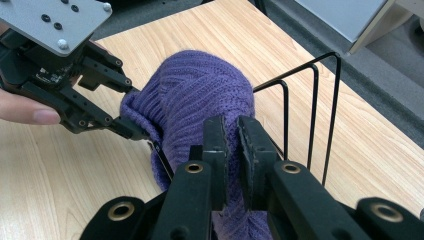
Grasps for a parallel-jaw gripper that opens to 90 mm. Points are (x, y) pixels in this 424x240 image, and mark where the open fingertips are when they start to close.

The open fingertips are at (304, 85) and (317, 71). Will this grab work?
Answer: Yes

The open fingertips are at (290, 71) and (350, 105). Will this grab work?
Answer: Yes

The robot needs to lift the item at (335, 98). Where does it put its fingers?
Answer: [[299, 68], [351, 106]]

